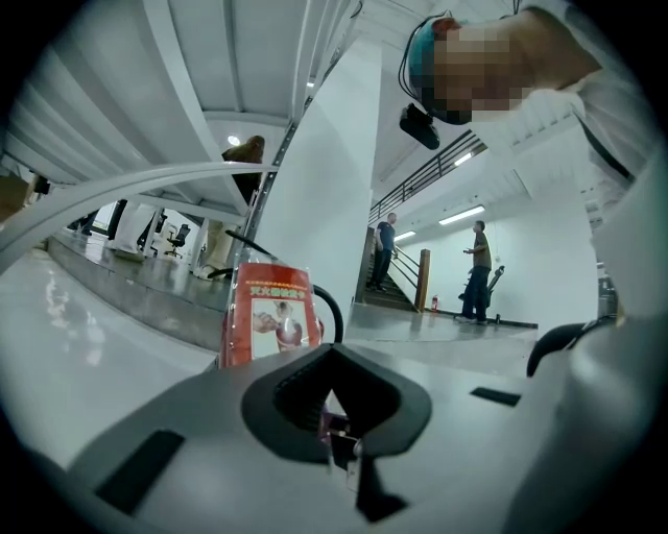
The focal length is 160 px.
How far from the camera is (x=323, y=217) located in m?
0.312

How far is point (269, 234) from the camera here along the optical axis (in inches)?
11.15

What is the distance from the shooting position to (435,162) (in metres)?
3.181

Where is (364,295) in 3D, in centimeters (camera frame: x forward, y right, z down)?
(267.4, 54.7, 49.9)

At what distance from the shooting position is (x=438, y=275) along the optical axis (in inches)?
150.02

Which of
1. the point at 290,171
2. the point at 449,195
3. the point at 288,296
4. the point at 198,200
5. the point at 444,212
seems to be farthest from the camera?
the point at 444,212

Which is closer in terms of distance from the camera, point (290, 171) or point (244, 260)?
point (244, 260)

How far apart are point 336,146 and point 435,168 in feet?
13.928

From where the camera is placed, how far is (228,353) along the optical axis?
0.105 meters

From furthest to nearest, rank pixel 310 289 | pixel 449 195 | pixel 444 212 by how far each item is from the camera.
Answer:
1. pixel 444 212
2. pixel 449 195
3. pixel 310 289

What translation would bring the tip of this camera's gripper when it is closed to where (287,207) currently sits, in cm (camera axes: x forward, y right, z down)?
(18.5, -9.9, -17.3)

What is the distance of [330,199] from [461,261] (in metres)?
4.381

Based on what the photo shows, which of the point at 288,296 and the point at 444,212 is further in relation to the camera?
the point at 444,212

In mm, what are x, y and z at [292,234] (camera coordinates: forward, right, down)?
(295, -78, -64)

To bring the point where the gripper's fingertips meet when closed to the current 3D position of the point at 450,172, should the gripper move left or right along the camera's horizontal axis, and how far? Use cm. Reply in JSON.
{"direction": "right", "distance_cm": 246.3}

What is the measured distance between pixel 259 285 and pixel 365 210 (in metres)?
0.284

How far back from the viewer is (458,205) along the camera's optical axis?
313.3 cm

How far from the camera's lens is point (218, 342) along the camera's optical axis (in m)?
0.365

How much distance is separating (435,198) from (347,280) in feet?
12.703

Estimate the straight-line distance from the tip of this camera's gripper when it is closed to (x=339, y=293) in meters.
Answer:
0.202

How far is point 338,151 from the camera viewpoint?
13.04 inches

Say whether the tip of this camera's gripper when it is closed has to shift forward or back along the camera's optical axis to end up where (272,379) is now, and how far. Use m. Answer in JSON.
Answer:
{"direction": "back", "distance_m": 0.050}

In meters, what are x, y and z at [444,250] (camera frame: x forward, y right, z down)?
(3.786, 3.036, -0.445)

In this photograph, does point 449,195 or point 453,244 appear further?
point 453,244

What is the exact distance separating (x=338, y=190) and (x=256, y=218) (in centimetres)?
23.6

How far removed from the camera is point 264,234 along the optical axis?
0.920ft

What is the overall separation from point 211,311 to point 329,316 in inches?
13.42
